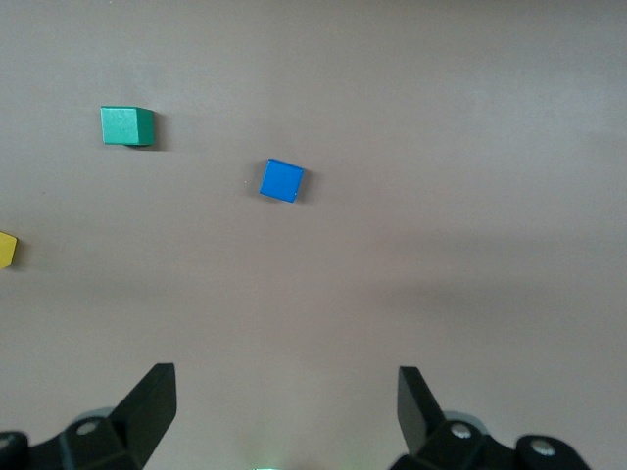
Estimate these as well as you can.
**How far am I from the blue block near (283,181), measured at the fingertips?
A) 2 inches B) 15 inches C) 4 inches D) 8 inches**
B) 15 inches

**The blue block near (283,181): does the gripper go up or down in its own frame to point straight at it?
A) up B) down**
A) up

